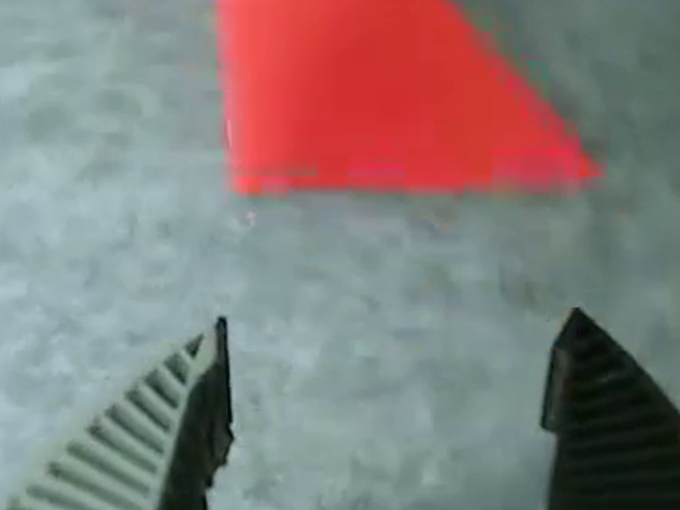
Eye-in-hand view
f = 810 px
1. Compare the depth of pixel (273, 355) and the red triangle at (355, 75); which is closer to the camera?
the red triangle at (355, 75)
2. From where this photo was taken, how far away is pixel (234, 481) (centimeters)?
about 18.8 cm
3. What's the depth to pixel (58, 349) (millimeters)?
about 171 mm
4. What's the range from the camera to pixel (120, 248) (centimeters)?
about 16.2 cm
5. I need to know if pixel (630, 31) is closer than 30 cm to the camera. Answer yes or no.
yes
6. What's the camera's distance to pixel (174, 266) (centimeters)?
about 16.4 cm
